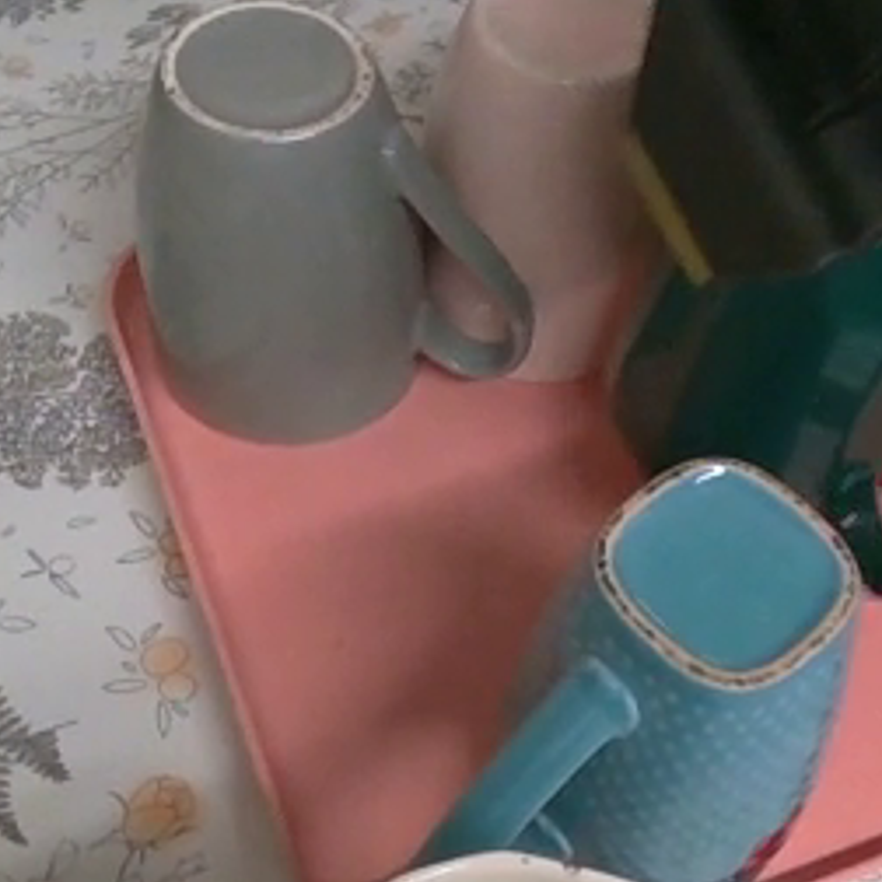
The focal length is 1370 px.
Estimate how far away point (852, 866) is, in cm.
34.8
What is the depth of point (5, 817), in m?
0.34
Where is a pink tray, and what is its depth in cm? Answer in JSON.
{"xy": [390, 593], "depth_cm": 38.2}
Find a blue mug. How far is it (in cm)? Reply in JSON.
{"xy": [708, 663], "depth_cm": 26.6}
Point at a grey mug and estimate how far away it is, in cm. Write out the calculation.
Location: (267, 208)
Edges: (219, 7), (379, 414)
Span in the image = √((379 − 219)² + (414 − 7)²) = 437 px
Actual span ≈ 11.6 cm
Distance from the camera = focal length × actual span / span in the image = 1370 × 11.6 / 437 = 36.4 cm
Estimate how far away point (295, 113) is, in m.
0.33
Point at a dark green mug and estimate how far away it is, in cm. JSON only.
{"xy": [775, 365], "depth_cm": 31.5}
